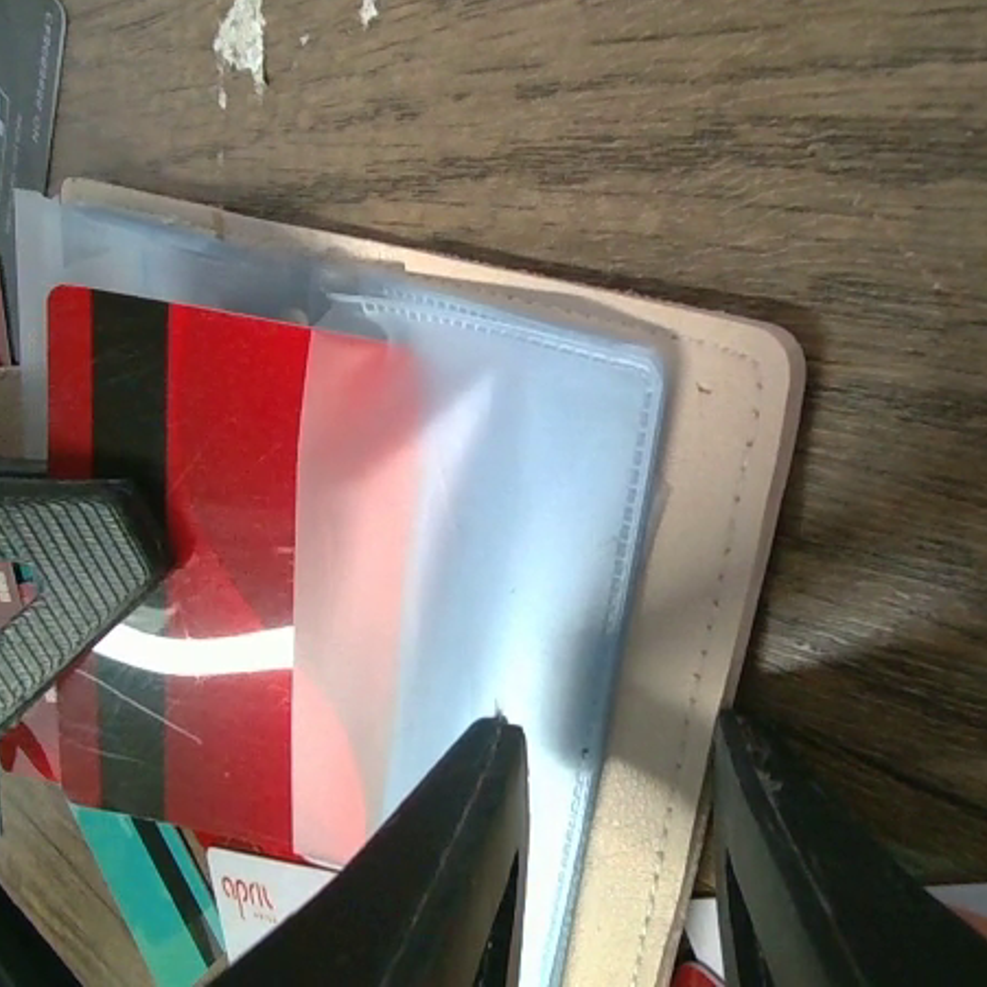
Which way could the dark card at (x=5, y=18) slide in the image and risk hitting the pale stitched wallet at (x=738, y=368), left or right?
right
Starting at the camera, which would the arm touch after the shorter straight move, the dark card at (x=5, y=18) or the pale stitched wallet at (x=738, y=368)?
the pale stitched wallet
Rotate the picture 90 degrees anticlockwise: which edge, top or bottom, is the pale stitched wallet at (x=738, y=368) now closer to?
top
Would an on-camera flash light the dark card at (x=5, y=18) more strongly than the pale stitched wallet at (x=738, y=368)?
no
If the image were rotated 180 degrees, which side would the dark card at (x=5, y=18) be on, right or left?
right
